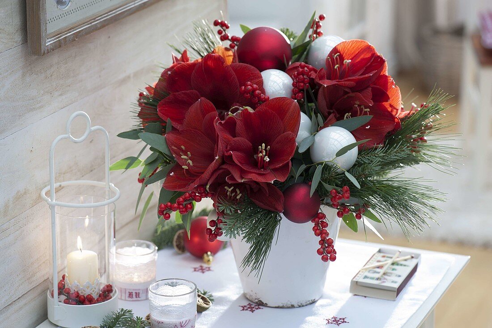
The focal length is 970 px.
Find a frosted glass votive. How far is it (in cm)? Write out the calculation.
Position in the image: (133, 268)
Edges: (132, 300), (135, 240)
Size in the image = √((135 − 132)² + (300 − 240)²) = 60 px
True size ≈ 9.1 cm
Depth = focal length × true size / size in the image = 970 × 9.1 / 60 = 147.1 cm
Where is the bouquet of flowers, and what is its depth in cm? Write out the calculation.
Position in the image: (286, 135)
Edges: (136, 117), (451, 154)
Size in the image = √((451 − 136)² + (154 − 117)²) = 317 px
True size ≈ 44.4 cm
Depth = focal length × true size / size in the image = 970 × 44.4 / 317 = 135.9 cm
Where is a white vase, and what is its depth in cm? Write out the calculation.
Position in the image: (289, 265)
Edges: (250, 300), (340, 220)
Size in the image = √((340 − 250)² + (300 − 220)²) = 120 px
True size ≈ 17.6 cm
Depth = focal length × true size / size in the image = 970 × 17.6 / 120 = 142.3 cm
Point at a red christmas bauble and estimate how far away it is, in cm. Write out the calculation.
Position in the image: (265, 49)
Edges: (237, 45), (291, 53)
Size in the image = √((291 − 237)² + (53 − 45)²) = 55 px
True size ≈ 8.0 cm
Depth = focal length × true size / size in the image = 970 × 8.0 / 55 = 141.1 cm
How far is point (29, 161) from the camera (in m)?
1.343
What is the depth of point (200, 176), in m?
1.313
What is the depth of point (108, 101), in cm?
151.4
